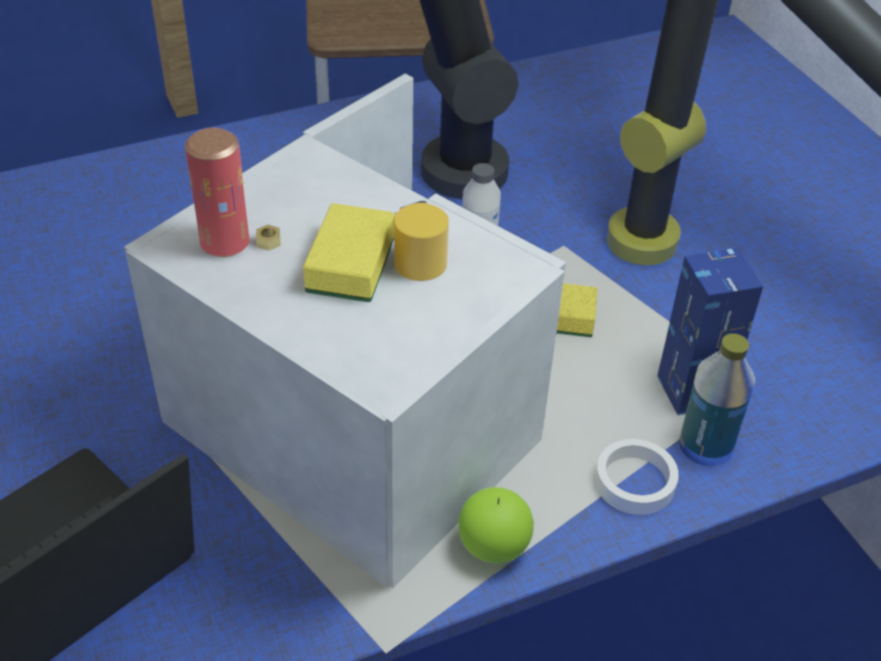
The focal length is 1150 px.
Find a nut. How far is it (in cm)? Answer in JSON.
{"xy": [268, 237], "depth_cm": 123.1}
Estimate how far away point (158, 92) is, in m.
3.338
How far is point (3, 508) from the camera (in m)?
1.310
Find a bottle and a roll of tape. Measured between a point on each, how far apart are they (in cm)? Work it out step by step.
Bottle: at (717, 404), depth ≈ 132.1 cm
Roll of tape: at (629, 499), depth ≈ 132.7 cm
Gap in the image plane ≈ 14.9 cm
Depth gap = 132.7 - 132.1 = 0.6 cm
Distance = √(gap in the image plane² + depth gap²) = √(14.9² + 0.6²) = 14.9 cm
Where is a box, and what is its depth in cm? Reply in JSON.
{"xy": [705, 317], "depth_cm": 133.3}
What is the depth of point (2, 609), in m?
1.054
